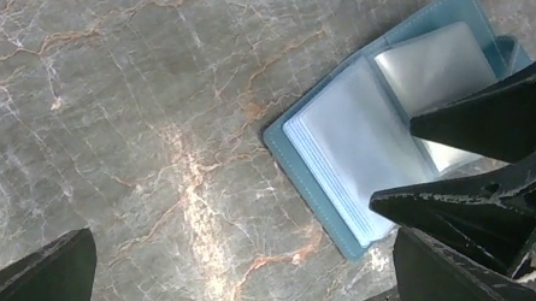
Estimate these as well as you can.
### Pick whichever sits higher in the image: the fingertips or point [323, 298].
the fingertips

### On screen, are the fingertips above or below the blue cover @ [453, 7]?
below

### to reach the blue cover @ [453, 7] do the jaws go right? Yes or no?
yes

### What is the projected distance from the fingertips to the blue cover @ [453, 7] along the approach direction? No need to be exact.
19 centimeters

